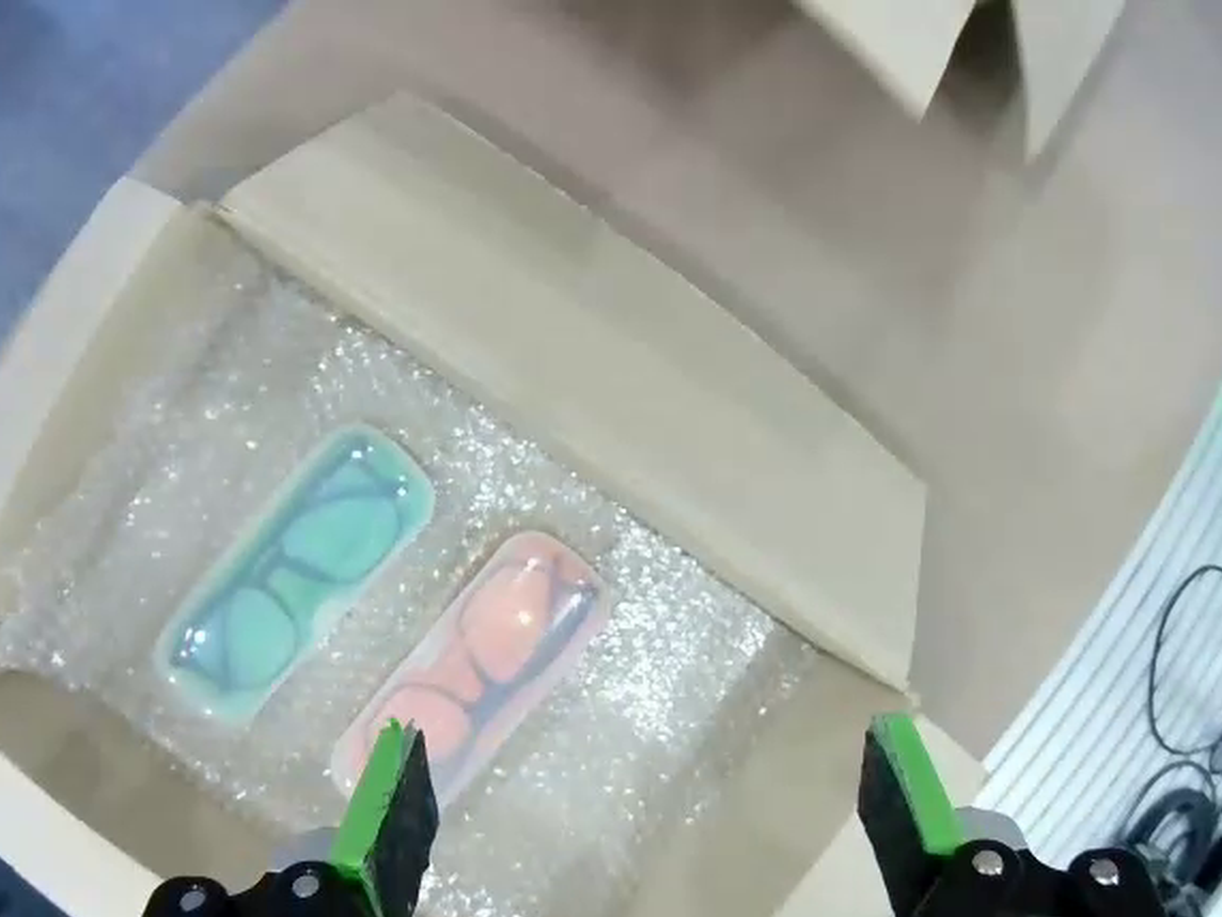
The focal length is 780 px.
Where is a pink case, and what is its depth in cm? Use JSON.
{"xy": [520, 625], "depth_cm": 38.2}
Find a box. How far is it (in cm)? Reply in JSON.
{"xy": [396, 212], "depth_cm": 28.7}
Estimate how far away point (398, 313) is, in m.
0.261
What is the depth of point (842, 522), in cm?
33.5
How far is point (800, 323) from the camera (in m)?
0.382
